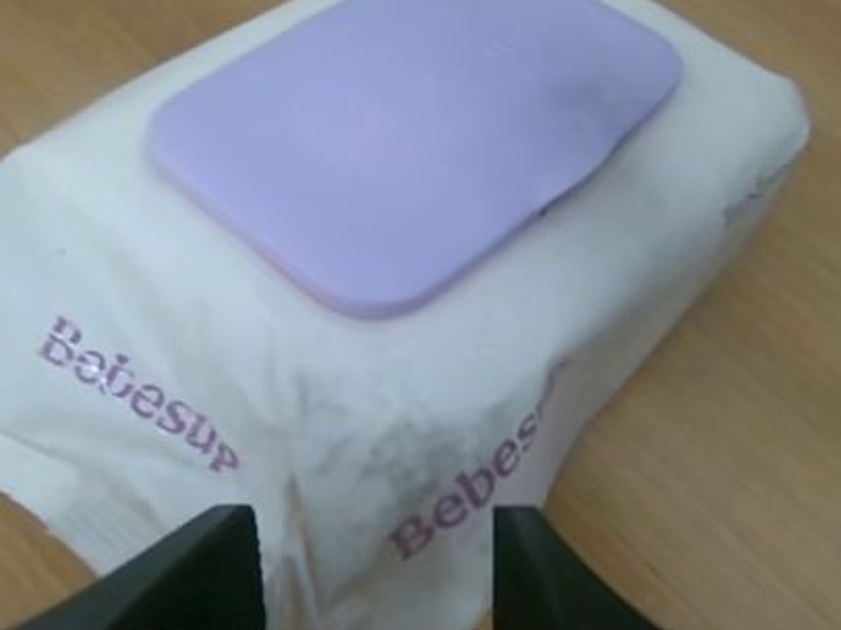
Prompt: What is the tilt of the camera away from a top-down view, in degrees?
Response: 35

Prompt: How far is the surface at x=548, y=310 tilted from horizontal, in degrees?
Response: 19

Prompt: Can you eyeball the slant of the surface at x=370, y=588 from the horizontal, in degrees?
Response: 65

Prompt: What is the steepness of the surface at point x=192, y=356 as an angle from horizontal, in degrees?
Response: 48

